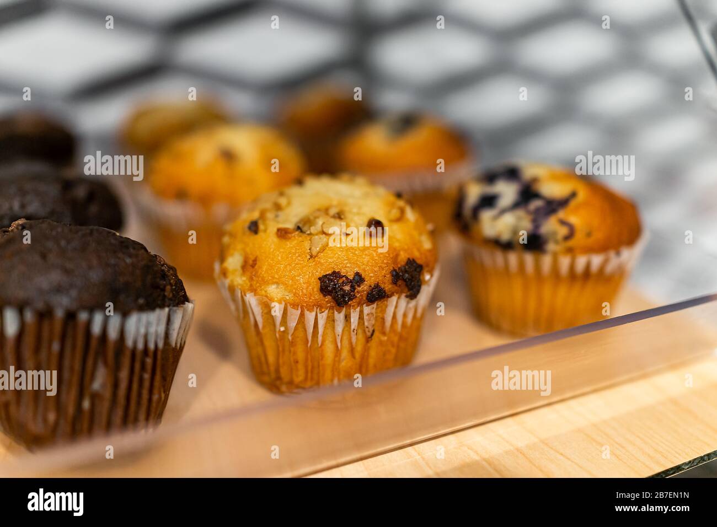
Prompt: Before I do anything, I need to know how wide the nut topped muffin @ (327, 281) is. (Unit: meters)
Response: Approx. 0.072 meters

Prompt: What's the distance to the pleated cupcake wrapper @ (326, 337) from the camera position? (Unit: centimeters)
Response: Approx. 32.9 centimeters

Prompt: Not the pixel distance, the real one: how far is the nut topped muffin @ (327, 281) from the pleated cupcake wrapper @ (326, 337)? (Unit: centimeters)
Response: Approx. 2.0 centimeters

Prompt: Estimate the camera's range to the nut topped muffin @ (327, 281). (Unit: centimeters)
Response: Approx. 32.0 centimeters

